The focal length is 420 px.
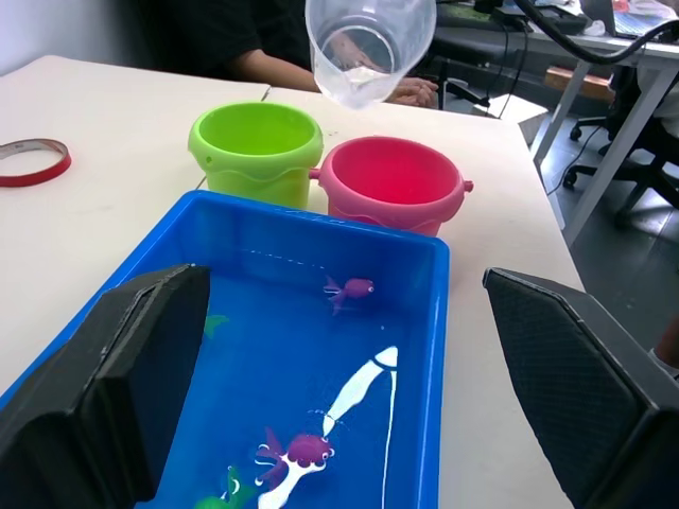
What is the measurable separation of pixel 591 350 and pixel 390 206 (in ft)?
0.830

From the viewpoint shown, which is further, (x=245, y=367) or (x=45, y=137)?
(x=45, y=137)

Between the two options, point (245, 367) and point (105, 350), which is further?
point (245, 367)

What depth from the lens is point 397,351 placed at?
0.300 metres

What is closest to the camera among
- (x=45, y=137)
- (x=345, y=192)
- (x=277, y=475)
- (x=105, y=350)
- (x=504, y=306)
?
(x=105, y=350)

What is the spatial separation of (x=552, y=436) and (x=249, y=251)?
294 millimetres

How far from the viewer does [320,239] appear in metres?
0.321

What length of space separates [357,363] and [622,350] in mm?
243

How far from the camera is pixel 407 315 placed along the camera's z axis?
0.319m

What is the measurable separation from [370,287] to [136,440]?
0.271 m

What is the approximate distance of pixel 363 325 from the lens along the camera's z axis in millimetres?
324

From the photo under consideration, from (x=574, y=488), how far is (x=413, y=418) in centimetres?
15.7

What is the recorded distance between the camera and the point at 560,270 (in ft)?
1.368

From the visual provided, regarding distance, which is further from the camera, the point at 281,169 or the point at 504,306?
the point at 281,169

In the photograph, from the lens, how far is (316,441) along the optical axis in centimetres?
24.8

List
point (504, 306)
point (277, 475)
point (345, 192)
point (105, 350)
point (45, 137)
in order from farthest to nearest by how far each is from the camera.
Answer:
1. point (45, 137)
2. point (345, 192)
3. point (277, 475)
4. point (504, 306)
5. point (105, 350)

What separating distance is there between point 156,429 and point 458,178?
32.6 centimetres

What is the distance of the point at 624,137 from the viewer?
1092 mm

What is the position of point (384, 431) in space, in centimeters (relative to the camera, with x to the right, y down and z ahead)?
(2.8, 10.9, 25.5)

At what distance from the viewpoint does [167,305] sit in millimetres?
71

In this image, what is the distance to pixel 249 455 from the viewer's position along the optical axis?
0.240 metres

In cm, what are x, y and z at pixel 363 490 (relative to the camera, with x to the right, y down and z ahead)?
(1.4, 13.0, 22.8)

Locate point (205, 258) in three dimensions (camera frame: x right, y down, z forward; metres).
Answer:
(-0.107, 0.003, 0.334)
